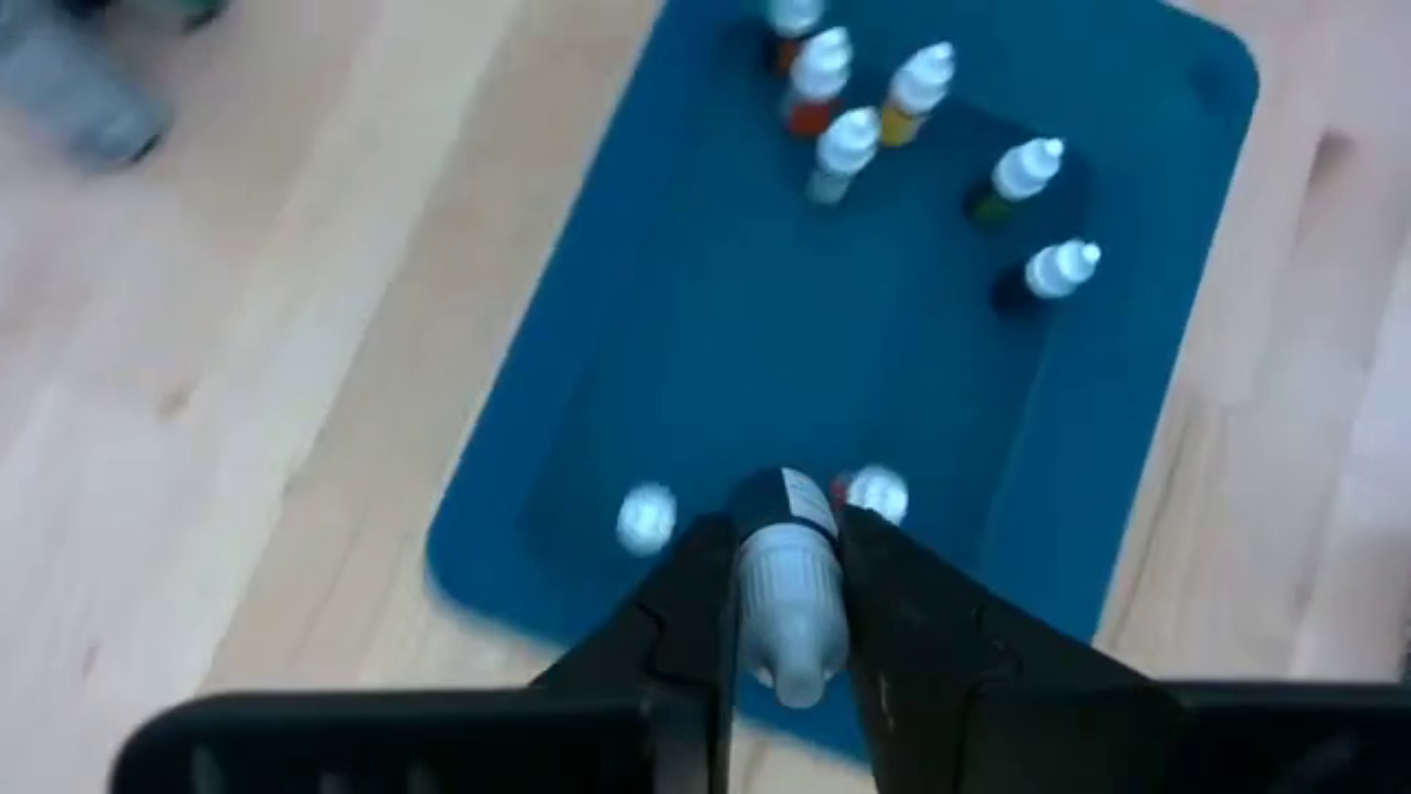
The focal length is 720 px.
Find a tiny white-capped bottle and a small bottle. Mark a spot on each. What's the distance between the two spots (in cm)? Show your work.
Tiny white-capped bottle: pixel (821, 69), depth ≈ 23.5 cm
Small bottle: pixel (1030, 164), depth ≈ 24.2 cm
Gap in the image plane ≈ 7.8 cm
Depth gap = 24.2 - 23.5 = 0.7 cm
Distance = √(gap in the image plane² + depth gap²) = √(7.8² + 0.7²) = 7.8 cm
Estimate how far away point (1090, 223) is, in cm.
27.9
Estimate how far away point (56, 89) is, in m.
0.219
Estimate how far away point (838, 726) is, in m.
0.203
